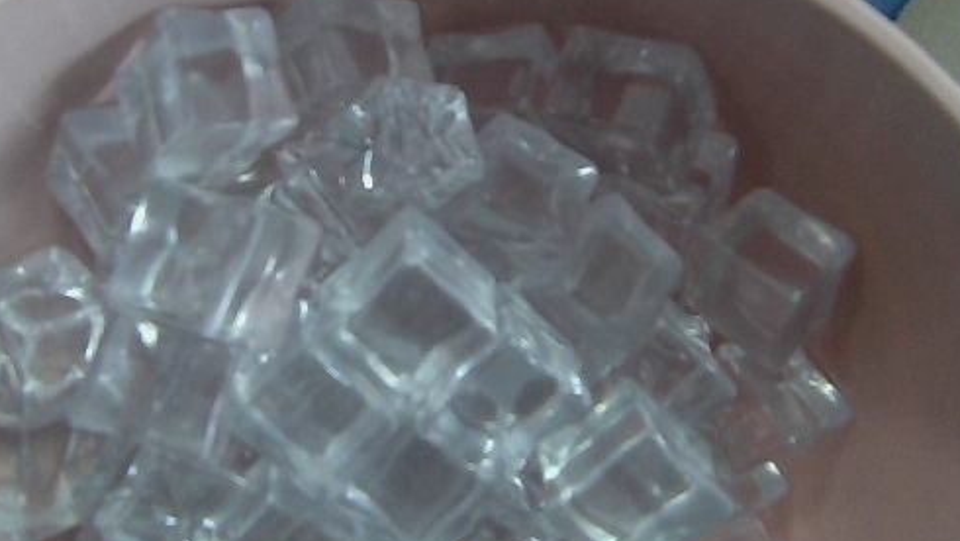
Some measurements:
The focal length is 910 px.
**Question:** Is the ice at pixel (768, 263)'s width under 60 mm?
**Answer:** Yes.

